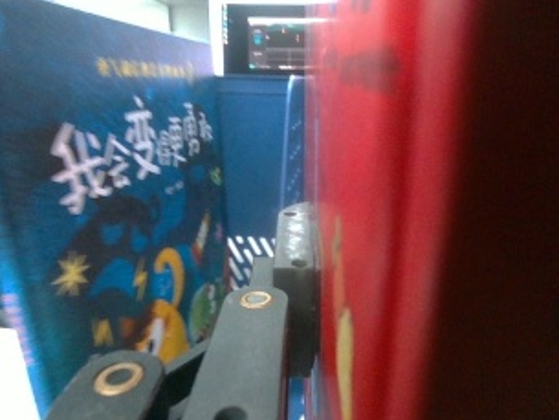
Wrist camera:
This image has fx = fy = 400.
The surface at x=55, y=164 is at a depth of 15 cm.
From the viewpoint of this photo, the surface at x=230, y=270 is 37 cm away.
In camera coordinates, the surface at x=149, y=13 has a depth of 406 cm.
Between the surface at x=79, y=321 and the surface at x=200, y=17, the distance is 466 cm.
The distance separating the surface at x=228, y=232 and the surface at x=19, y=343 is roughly 22 cm.
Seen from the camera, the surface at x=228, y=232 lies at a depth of 36 cm.
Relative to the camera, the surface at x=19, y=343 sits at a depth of 14 cm.
